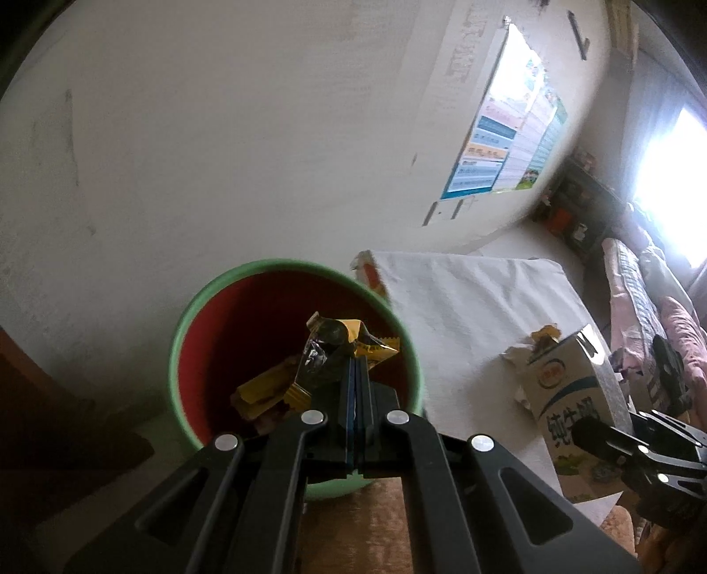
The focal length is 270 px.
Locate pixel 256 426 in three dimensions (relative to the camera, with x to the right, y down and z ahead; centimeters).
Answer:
(-13.8, 18.1, 33.6)

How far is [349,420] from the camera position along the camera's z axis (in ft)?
0.256

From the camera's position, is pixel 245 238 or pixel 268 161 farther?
pixel 245 238

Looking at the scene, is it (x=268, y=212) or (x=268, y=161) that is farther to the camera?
(x=268, y=212)

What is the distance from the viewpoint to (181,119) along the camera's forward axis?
20.4cm

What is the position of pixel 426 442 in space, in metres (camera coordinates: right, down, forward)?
(0.020, 0.039, 0.065)

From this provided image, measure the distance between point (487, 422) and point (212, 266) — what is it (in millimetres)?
442

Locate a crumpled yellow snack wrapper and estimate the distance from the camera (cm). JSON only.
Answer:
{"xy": [336, 342], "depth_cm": 11.4}

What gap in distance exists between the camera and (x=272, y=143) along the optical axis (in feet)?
1.014

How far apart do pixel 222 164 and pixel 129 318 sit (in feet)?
0.933

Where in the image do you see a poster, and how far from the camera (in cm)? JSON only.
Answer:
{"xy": [504, 146], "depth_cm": 73.2}

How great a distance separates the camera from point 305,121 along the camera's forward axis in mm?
311

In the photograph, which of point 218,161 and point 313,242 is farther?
point 313,242

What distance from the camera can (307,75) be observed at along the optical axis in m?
0.255

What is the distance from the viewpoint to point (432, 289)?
0.372 metres

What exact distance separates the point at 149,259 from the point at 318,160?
0.293 metres

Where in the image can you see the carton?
(570,398)

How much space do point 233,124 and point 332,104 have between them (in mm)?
146

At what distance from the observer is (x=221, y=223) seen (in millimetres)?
349

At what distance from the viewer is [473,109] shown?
497 millimetres
